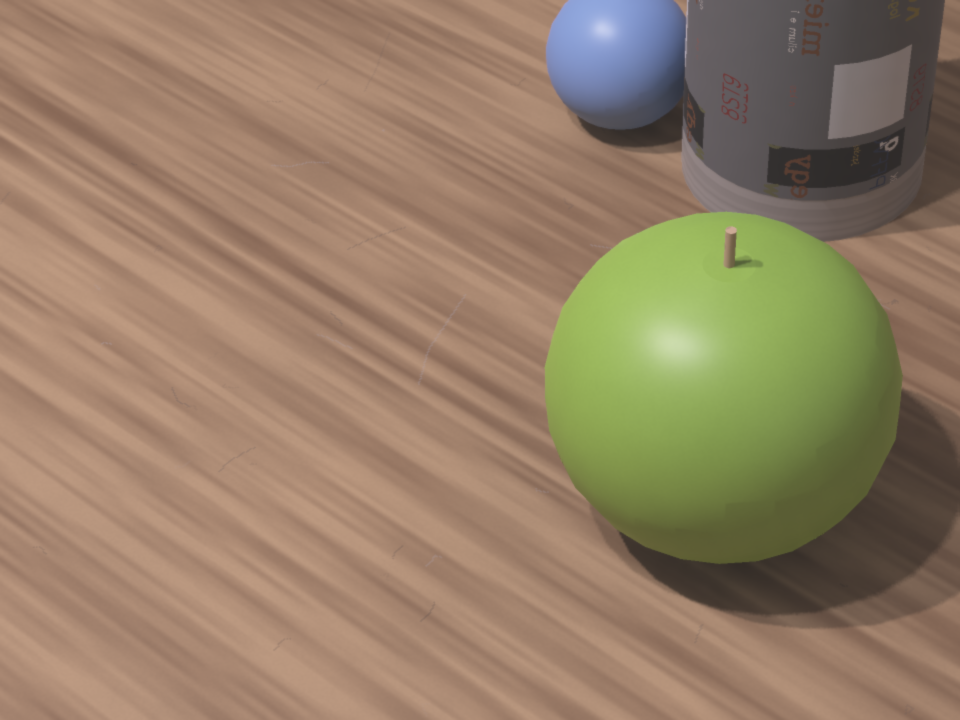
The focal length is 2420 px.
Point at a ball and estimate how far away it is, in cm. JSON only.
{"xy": [618, 60], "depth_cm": 67.0}
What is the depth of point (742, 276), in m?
0.54
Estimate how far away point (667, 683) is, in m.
0.55
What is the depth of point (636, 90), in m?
0.67
